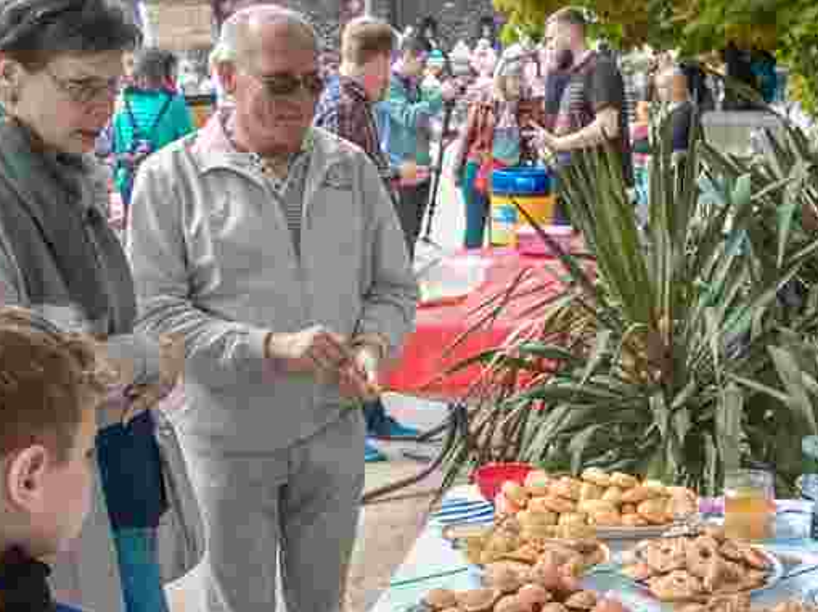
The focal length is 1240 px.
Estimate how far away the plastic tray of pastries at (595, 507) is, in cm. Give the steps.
Edge pixels: (494, 496), (698, 510)
Actual span ≈ 38.8 cm
Apparent span = √((698 − 494)² + (510 − 496)²) = 204 px
Distance = focal length × actual span ÷ apparent span = 1240 × 38.8 ÷ 204 = 235.8 cm
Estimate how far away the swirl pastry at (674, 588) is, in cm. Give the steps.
Edge pixels: (649, 592), (699, 581)
Actual span ≈ 8.1 cm
Apparent span = √((699 − 649)² + (592 − 581)²) = 51 px
Distance = focal length × actual span ÷ apparent span = 1240 × 8.1 ÷ 51 = 196.9 cm
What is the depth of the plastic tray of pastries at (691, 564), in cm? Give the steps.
Edge pixels: (627, 576), (768, 553)
Actual span ≈ 23.7 cm
Apparent span = √((768 − 627)² + (576 − 553)²) = 143 px
Distance = focal length × actual span ÷ apparent span = 1240 × 23.7 ÷ 143 = 205.5 cm
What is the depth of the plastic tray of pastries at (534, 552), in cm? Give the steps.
Edge pixels: (451, 543), (606, 552)
Actual span ≈ 26.7 cm
Apparent span = √((606 − 451)² + (552 − 543)²) = 155 px
Distance = focal length × actual span ÷ apparent span = 1240 × 26.7 ÷ 155 = 213.6 cm
